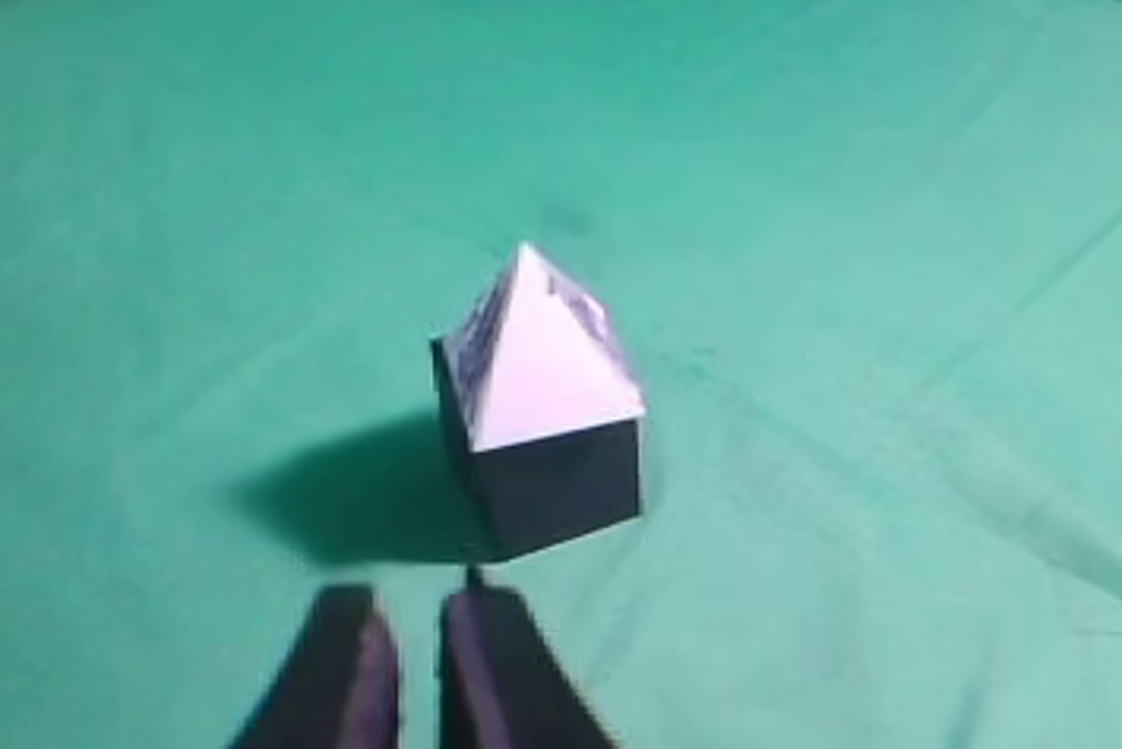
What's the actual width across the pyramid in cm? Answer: 6.7 cm.
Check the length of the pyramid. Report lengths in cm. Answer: 9.5 cm.
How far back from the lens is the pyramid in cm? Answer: 51.3 cm.
